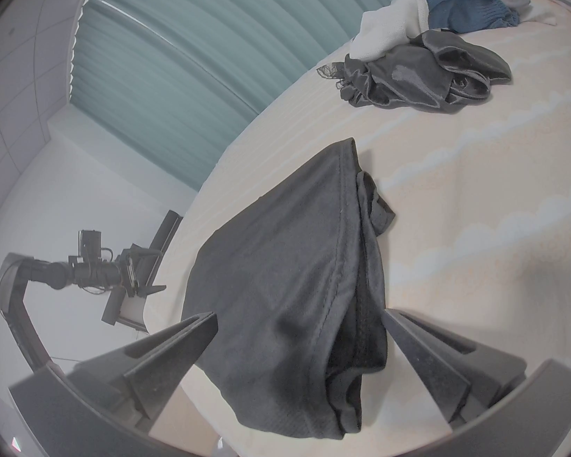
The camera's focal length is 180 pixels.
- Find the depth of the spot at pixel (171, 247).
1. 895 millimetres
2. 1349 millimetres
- 1
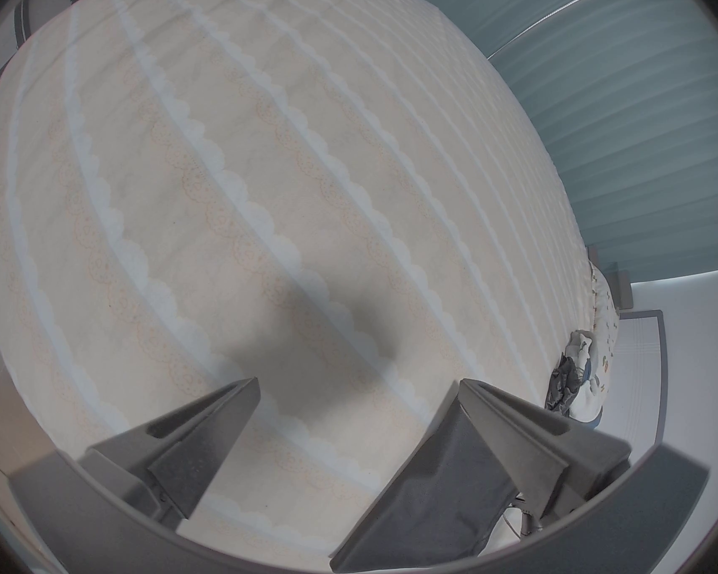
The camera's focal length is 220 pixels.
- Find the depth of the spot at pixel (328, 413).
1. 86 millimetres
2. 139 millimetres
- 2
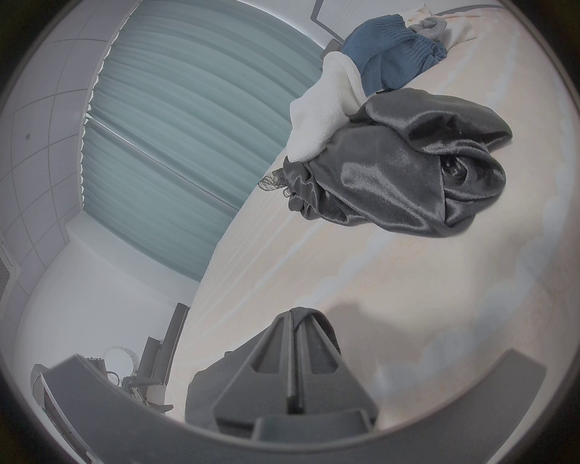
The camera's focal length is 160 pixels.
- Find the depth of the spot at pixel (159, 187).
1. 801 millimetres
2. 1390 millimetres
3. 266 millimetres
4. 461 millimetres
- 2
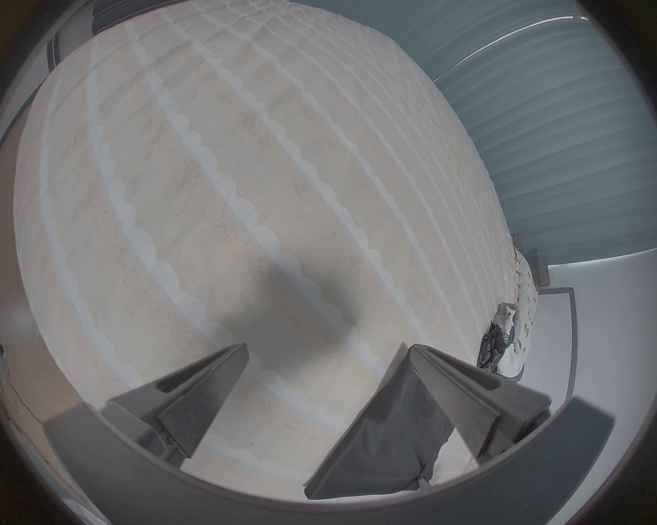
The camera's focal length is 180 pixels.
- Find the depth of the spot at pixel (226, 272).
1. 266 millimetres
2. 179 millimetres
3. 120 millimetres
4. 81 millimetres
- 3
